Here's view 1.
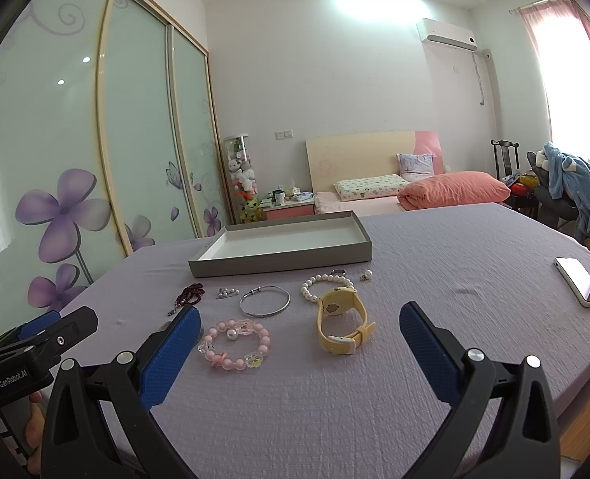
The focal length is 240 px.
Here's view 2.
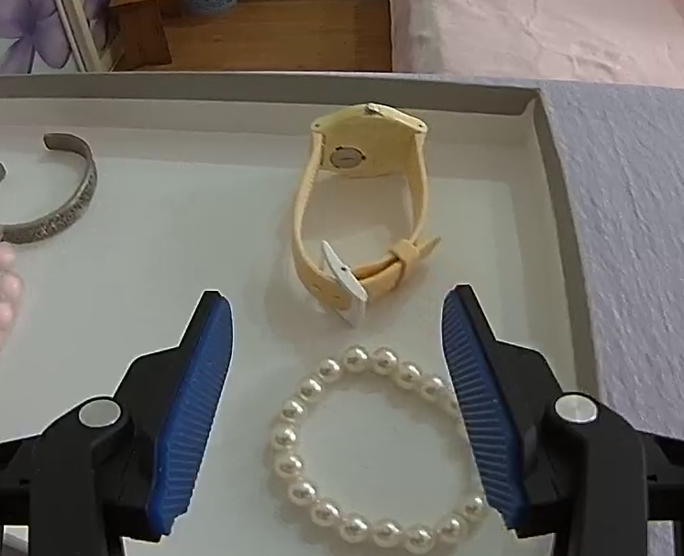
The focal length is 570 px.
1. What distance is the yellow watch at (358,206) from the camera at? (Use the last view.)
Around 9.1 inches
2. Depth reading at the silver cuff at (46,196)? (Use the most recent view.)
Around 9.6 inches
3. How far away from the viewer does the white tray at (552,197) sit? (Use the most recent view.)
Around 8.0 inches
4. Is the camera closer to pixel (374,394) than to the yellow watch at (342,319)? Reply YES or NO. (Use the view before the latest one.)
YES
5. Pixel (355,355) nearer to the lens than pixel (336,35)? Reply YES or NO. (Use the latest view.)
YES
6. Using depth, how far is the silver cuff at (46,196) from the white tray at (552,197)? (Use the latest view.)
Around 8.9 inches
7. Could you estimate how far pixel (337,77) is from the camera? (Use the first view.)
Around 80.5 inches
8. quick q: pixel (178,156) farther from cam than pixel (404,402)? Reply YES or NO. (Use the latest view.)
YES
